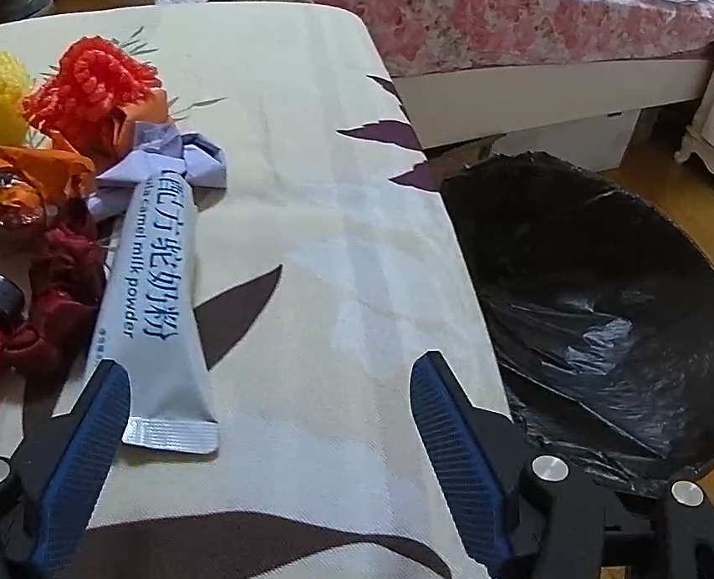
**dist the spot at [388, 413] to the white sachet at [153, 312]?**
About 3.2 in

**dist the spot at [520, 233] to the spot at [183, 346]?**
About 13.3 in

**dist the spot at [538, 384] to the spot at [302, 33]?**
About 12.4 in

**dist the spot at [256, 89] to the spot at [108, 5]?**
About 99.1 in

**How far does the camera sit from the white sachet at [153, 312]?**
About 5.9 in

**Please tell me the depth of the spot at [256, 89] as seen from the camera.**
About 11.3 in

